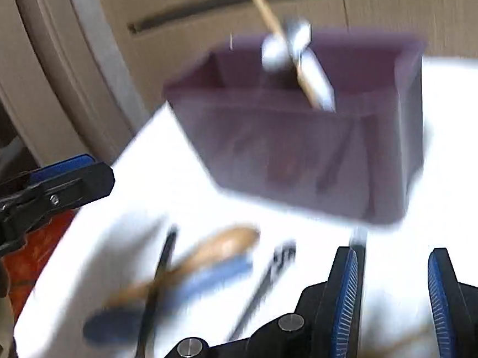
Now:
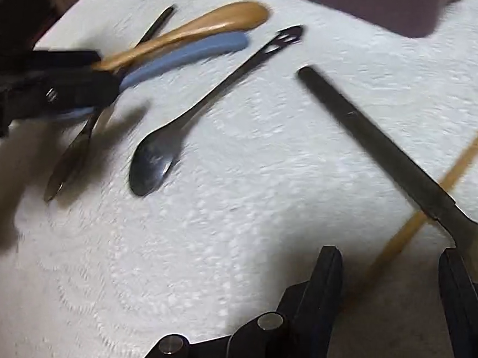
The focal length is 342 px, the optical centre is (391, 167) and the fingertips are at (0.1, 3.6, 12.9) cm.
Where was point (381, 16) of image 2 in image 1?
[356, 210]
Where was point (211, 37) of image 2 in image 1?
[218, 264]
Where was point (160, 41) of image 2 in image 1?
[175, 268]
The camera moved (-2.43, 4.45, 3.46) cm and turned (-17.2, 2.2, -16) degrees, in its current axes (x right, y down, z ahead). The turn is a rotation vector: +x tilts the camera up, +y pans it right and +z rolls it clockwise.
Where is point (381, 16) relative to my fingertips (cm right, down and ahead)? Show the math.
In image 1: (356, 210)
Lens distortion: too large to triangulate
Depth by eye ≈ 19.4 cm
Right of the camera ≈ -0.6 cm
Down from the camera ≈ -9.2 cm
From the fingertips = (right, down, depth) - fingertips = (-0.6, -9.2, 19.4) - (0.1, 3.6, 12.9) = (-0.7, -12.8, 6.5) cm
Would closing now pinch that exact spot? no
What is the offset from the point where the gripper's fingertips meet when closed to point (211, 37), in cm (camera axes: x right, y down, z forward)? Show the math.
In image 1: (218, 264)
Lens distortion: too large to triangulate
Depth by eye ≈ 17.1 cm
Right of the camera ≈ -10.6 cm
Down from the camera ≈ -7.7 cm
From the fingertips = (right, down, depth) - fingertips = (-10.6, -7.7, 17.1) - (0.1, 3.6, 12.9) = (-10.7, -11.3, 4.2) cm
Would closing now pinch that exact spot? no
